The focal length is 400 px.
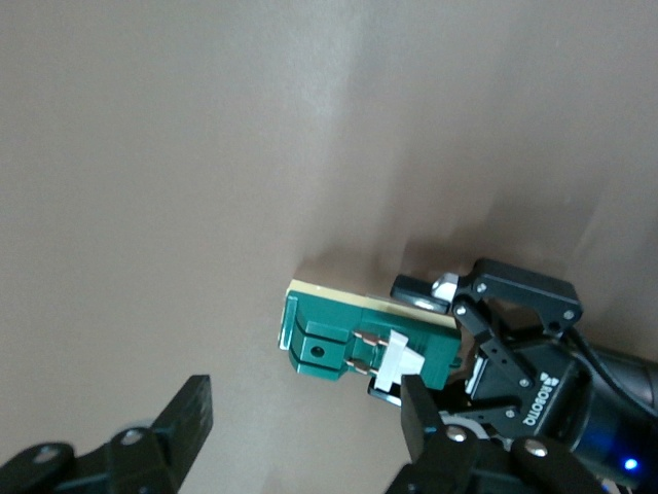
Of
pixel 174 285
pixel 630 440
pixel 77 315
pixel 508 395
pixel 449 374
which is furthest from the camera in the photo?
pixel 77 315

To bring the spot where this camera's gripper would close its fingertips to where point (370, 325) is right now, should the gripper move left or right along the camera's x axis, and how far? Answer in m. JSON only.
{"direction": "right", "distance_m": 0.036}

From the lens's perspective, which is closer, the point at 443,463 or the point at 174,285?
the point at 443,463

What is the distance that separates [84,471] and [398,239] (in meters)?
0.204

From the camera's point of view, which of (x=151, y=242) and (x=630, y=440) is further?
(x=151, y=242)

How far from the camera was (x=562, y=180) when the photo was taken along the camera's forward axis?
238 millimetres

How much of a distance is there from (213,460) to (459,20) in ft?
1.276

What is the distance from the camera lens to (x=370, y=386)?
263 millimetres

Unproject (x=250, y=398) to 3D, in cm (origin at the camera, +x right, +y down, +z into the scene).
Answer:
(-6.7, 12.3, 32.6)

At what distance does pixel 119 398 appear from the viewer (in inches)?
13.52

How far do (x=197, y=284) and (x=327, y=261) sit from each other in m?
0.099

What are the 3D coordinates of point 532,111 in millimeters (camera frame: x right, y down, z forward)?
(115, -79, 227)

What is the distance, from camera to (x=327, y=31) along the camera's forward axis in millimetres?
226

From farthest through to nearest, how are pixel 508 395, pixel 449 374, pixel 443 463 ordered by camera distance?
pixel 449 374 → pixel 508 395 → pixel 443 463

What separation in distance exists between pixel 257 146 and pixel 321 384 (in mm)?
185

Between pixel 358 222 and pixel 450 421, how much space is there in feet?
0.461

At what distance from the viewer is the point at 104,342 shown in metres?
0.324

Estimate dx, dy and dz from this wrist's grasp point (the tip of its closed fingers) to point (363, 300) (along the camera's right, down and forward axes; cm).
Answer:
(3.2, -2.5, 10.8)

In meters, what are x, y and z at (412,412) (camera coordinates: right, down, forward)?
(0.026, 0.053, 0.128)

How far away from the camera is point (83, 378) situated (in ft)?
1.117

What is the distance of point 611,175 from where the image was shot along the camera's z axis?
0.766 feet

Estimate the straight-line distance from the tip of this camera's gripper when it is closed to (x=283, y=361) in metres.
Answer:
0.150

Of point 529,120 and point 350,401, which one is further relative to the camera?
point 350,401

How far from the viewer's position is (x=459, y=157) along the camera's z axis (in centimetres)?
24.1

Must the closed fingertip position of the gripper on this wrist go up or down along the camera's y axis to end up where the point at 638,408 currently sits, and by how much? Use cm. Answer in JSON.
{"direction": "down", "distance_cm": 2.3}

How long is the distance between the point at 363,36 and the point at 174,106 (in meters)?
0.125

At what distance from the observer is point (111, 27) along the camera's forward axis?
24.0 cm
